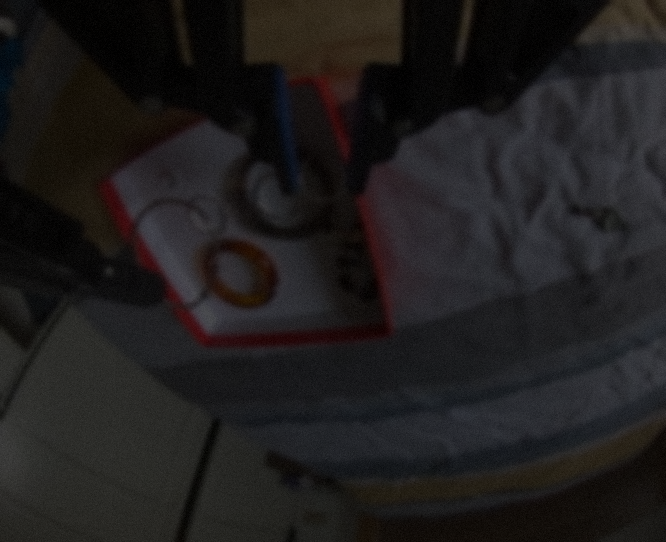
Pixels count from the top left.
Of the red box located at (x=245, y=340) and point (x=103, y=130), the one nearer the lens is point (x=103, y=130).
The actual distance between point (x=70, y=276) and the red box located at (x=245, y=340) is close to 8.8 inches.
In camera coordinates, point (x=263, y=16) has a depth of 5.1 inches.
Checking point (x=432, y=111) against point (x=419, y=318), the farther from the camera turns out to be point (x=419, y=318).
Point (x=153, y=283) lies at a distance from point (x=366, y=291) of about 7.0 inches.
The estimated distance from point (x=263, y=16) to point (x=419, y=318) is 11.0 inches.
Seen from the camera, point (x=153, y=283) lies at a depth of 5.2 inches.
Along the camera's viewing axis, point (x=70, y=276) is 3.2 inches out.
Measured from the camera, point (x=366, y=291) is 10.3 inches away.
